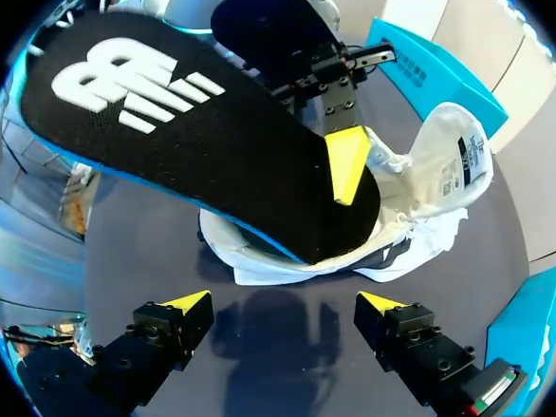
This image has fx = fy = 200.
Operator: Tell me which of the spot at (430, 181) and the spot at (292, 296) sits nearer to the lens.
Robot: spot at (430, 181)
Operator: How far away from the viewer does the spot at (215, 355) sit? Answer in millimeters. Number only.
Robot: 162
Operator: How far off is the spot at (310, 307) from whoever took this picture? Answer in millimeters. Number only.
Robot: 185
Operator: which one is more distant the spot at (346, 326) or the spot at (350, 69)
Robot: spot at (346, 326)
Operator: What's the range from the camera to the spot at (347, 335)? Answer in millimeters. Number only.
Robot: 171
